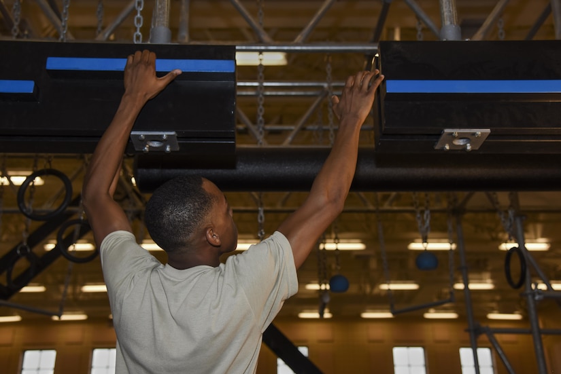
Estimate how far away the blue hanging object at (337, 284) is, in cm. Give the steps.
Endpoints: (328, 283), (349, 283)
Real size ≈ 25.8 cm
Apparent size = 349 − 328 = 21 px
Focal length ≈ 620 px
Distance = focal length × real size ÷ apparent size = 620 × 25.8 ÷ 21 = 761.7 cm
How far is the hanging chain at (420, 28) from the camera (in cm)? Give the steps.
Endpoints: (419, 19), (419, 40)
Real size ≈ 12.4 cm
Apparent size = 40 − 19 = 21 px
Distance = focal length × real size ÷ apparent size = 620 × 12.4 ÷ 21 = 366.1 cm
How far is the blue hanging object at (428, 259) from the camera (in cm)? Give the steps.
Endpoints: (415, 260), (438, 260)
Real size ≈ 26.5 cm
Apparent size = 438 − 415 = 23 px
Distance = focal length × real size ÷ apparent size = 620 × 26.5 ÷ 23 = 714.3 cm
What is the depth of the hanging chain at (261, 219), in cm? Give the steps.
Endpoints: (261, 192), (261, 240)
Real size ≈ 27.4 cm
Apparent size = 240 − 192 = 48 px
Distance = focal length × real size ÷ apparent size = 620 × 27.4 ÷ 48 = 353.9 cm
